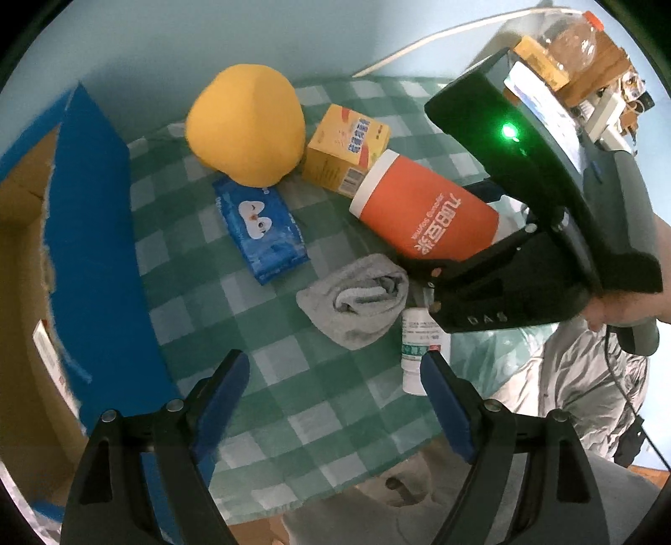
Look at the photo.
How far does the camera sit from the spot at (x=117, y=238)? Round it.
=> 13 cm
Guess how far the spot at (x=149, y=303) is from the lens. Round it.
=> 16 cm
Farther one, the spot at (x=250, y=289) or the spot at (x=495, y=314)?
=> The spot at (x=250, y=289)
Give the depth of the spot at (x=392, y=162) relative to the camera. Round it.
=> 15 cm
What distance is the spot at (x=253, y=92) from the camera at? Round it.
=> 10 cm
